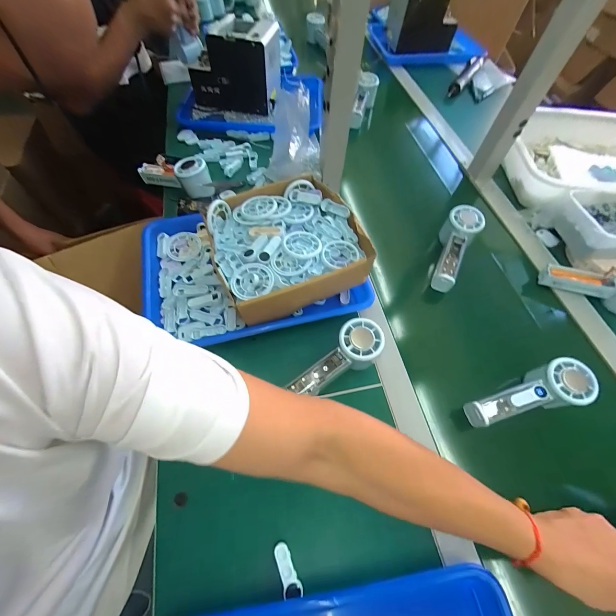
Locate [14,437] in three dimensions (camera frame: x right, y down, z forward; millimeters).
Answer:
(-133, 59, 135)

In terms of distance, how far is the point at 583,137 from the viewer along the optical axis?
64.9cm

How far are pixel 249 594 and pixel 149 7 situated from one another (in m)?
0.99

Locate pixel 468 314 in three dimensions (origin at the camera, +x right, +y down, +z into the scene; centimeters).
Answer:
(63.2, 2.6, 117.0)

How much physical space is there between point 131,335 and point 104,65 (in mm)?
605

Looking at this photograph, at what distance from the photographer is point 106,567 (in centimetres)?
34.4

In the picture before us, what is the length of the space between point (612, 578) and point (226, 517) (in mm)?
351

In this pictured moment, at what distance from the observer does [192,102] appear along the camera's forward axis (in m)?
0.71

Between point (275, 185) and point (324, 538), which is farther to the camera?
point (275, 185)

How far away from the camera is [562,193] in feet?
1.65

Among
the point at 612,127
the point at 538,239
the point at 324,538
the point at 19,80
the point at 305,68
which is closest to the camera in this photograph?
the point at 324,538

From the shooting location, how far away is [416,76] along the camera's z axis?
88.8 cm

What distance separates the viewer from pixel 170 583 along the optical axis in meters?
0.30

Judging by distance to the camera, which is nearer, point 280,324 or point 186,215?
point 280,324

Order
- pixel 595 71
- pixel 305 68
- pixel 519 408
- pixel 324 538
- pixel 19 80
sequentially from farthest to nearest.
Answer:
pixel 595 71 → pixel 305 68 → pixel 19 80 → pixel 519 408 → pixel 324 538

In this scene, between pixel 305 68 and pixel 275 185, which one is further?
pixel 305 68

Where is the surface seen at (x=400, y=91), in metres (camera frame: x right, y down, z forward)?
(0.314, -0.731, 1.006)

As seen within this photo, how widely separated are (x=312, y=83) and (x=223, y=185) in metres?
0.42

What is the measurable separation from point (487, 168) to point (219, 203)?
0.53 metres

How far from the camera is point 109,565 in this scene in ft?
1.14

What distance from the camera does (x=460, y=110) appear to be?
2.719 feet

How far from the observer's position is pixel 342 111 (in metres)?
0.68

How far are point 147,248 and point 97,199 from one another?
1165 mm
